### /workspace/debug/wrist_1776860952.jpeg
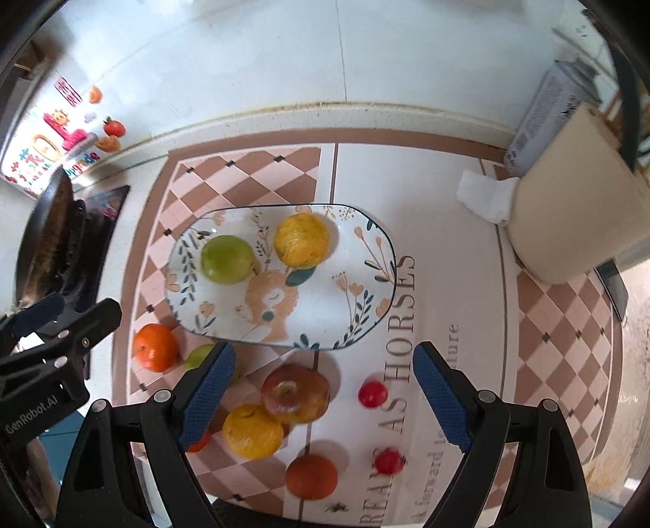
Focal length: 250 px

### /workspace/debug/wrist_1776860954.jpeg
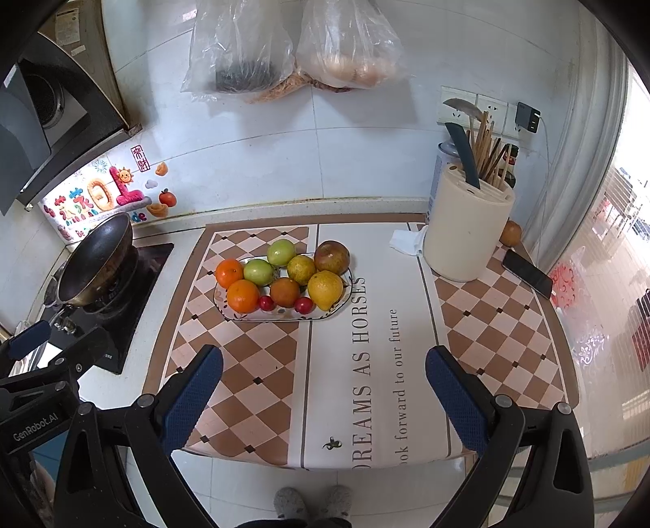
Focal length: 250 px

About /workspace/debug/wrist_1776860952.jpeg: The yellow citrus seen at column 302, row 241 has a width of 5.8 cm.
